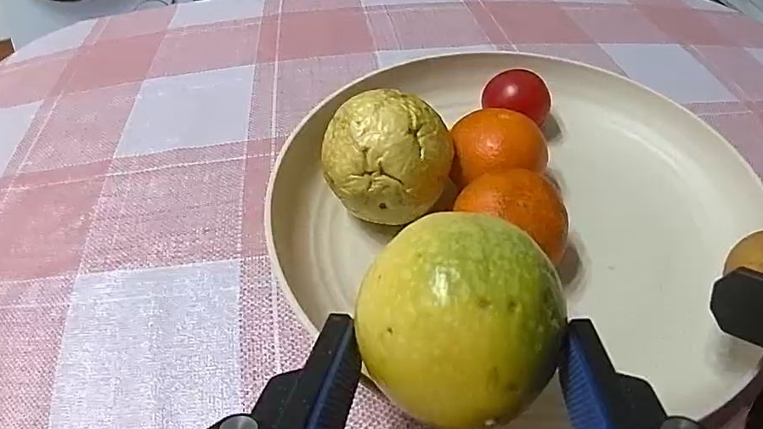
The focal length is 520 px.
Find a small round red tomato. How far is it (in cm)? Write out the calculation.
Location: (517, 88)
Edge pixels: (487, 83), (550, 102)
Size in pixels = √((550 - 487)² + (102 - 83)²) = 66 px
True size ≈ 3.0 cm
Depth = focal length × true size / size in pixels = 520 × 3.0 / 66 = 23.6 cm
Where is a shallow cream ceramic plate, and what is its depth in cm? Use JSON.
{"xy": [659, 195], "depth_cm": 22.0}
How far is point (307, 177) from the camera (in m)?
0.19
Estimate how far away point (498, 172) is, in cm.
17.3
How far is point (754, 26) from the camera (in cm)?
41.2
